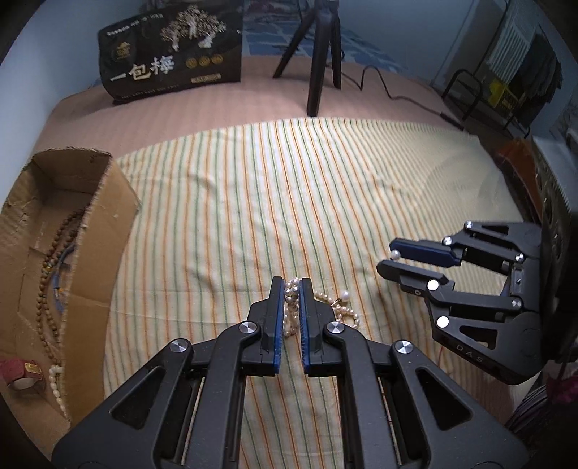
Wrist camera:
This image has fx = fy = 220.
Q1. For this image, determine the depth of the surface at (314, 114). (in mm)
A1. 273 mm

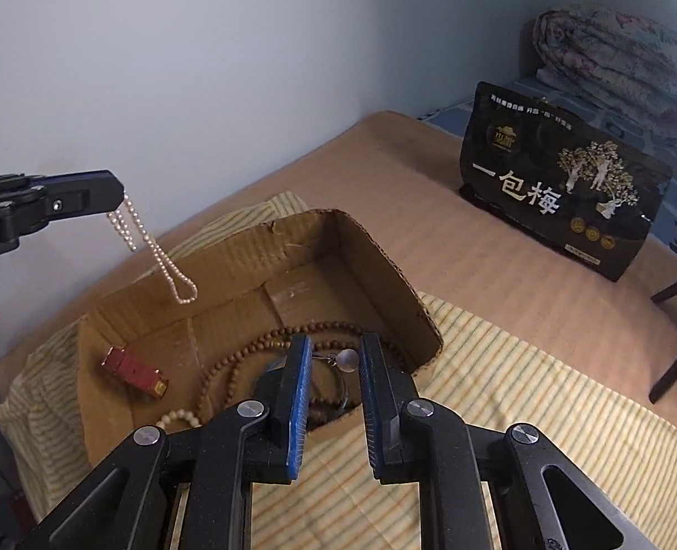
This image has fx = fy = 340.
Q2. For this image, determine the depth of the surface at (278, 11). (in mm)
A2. 331 mm

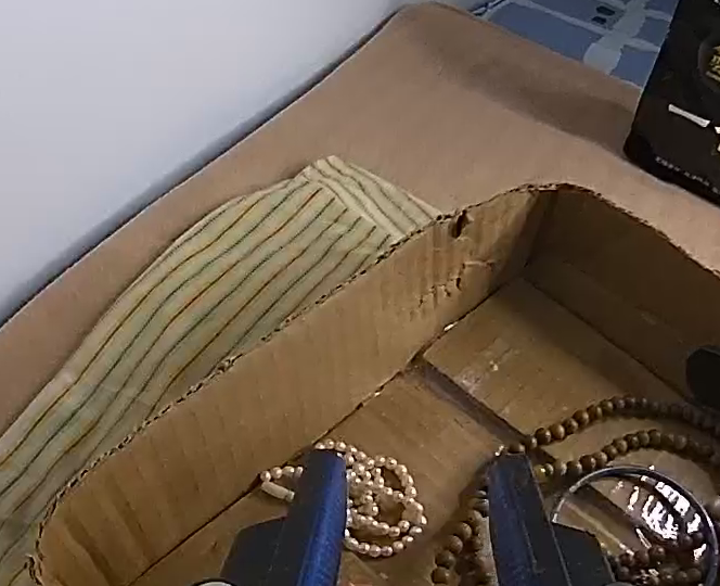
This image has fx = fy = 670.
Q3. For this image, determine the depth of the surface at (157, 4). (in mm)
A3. 304 mm

